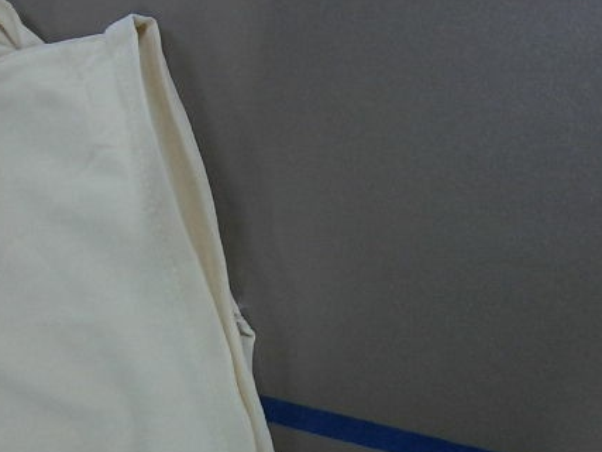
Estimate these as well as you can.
Where along the depth axis is the surface at column 527, row 99, counting from the camera (millimeters)? A rough figure will do. 247
Camera distance of the surface at column 416, row 91 (millimeters)? A rough figure will do. 257
What is the distance between the camera and the surface at column 24, row 194 (millimeters)? A rough figure will do. 279
the depth at the surface at column 37, row 58 (millimeters)? A rough figure will do. 282
distance camera the surface at column 210, row 103
In millimeters, please. A rough figure will do. 276
How far off is the surface at column 412, row 280 from whoever took this picture (millimeters)? A rough figure will do. 251
